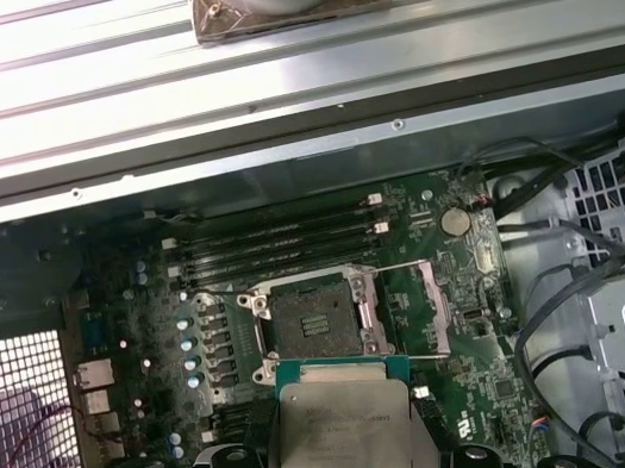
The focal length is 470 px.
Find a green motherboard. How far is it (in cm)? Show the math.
Pixel: (167, 313)
Endpoints: (110, 364), (515, 315)
Span in the image = sqrt((515 - 110)**2 + (364 - 315)**2) = 408 px
True span ~ 28.3 cm
Depth = focal length * true span / span in the image = 470 * 28.3 / 408 = 32.6 cm
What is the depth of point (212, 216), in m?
0.344
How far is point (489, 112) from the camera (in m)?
0.197
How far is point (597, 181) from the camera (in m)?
0.315
